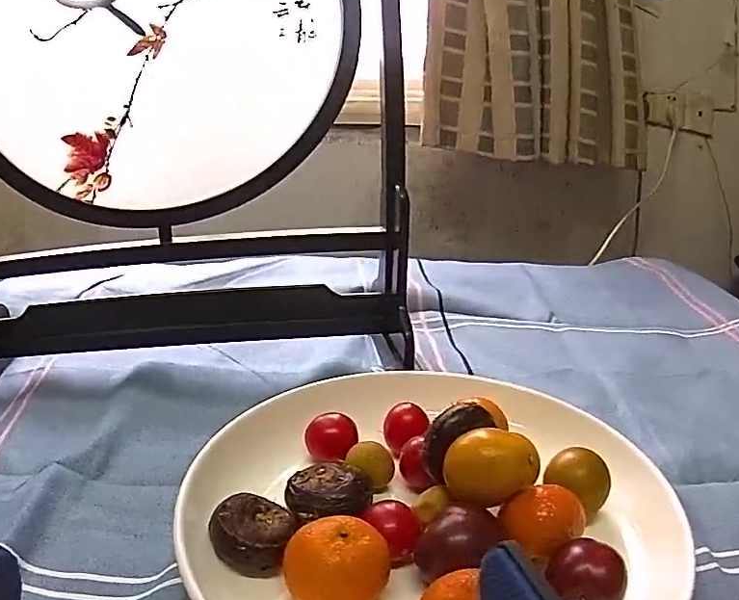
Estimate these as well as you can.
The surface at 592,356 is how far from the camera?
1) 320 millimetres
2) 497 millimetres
2

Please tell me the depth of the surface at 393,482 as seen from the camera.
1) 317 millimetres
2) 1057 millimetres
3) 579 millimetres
1

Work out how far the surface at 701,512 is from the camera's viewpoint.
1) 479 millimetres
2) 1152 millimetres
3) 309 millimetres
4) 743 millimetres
3

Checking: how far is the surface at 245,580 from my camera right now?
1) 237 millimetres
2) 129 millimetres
1

